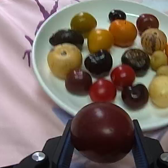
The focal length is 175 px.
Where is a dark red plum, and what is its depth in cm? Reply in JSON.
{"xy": [102, 131], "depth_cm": 9.2}
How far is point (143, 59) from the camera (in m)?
0.233
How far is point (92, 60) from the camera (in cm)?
22.0
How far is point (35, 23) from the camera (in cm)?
31.1
